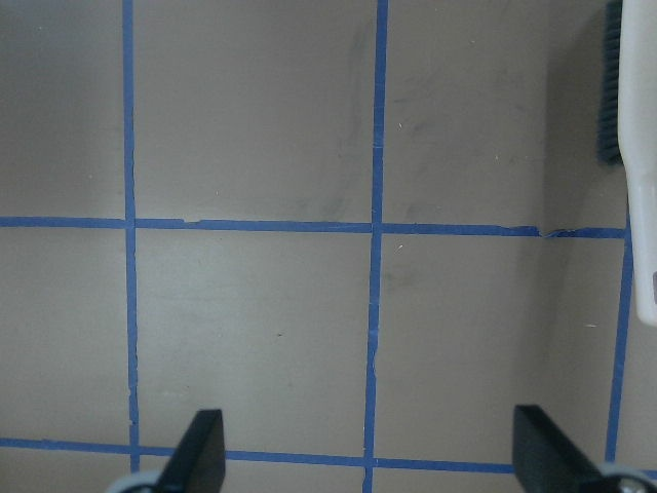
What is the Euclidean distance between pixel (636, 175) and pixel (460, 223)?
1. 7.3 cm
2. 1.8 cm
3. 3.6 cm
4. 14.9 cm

4.

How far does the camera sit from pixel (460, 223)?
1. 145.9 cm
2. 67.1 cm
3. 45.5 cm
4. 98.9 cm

3.

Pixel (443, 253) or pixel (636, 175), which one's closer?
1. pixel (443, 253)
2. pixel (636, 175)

2.

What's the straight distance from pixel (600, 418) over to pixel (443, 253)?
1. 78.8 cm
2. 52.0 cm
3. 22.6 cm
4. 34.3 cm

3.

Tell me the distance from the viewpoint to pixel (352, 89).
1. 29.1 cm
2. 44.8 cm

2.

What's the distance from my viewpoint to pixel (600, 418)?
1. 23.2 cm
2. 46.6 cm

2.

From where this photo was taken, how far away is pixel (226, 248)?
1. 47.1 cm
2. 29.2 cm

1.

